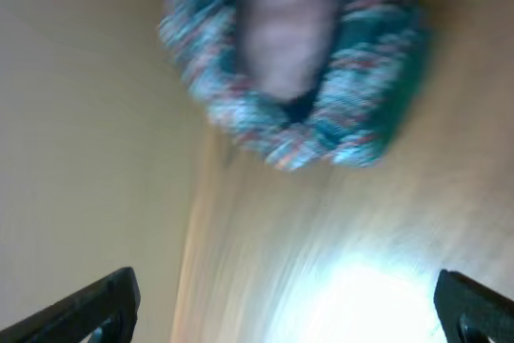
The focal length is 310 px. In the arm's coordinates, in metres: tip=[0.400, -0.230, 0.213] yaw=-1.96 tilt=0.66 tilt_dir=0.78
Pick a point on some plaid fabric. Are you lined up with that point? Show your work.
Plaid fabric: at (336, 136)
Where the gripper would land if lowered straight down: (442, 172)
Error right in the picture ≈ -0.085 m
Error up in the picture ≈ 0.030 m
Picture right, in the arm's axes = (cos(yaw), sin(yaw)) = (cos(-1.96), sin(-1.96)) = (-0.379, -0.925)
Picture up, in the arm's axes = (-sin(yaw), cos(yaw)) = (0.925, -0.379)
Move = error right × picture right + error up × picture up = -0.085 × (-0.379, -0.925) + 0.030 × (0.925, -0.379) = (0.060, 0.067) m
New position = tip + move = (0.400, -0.230) + (0.060, 0.067) = (0.460, -0.163) m
Distance to move = √(0.060² + 0.067²) = 0.090 m
Lined up (within 0.02 m)? 0.090 ≥ 0.02, so no
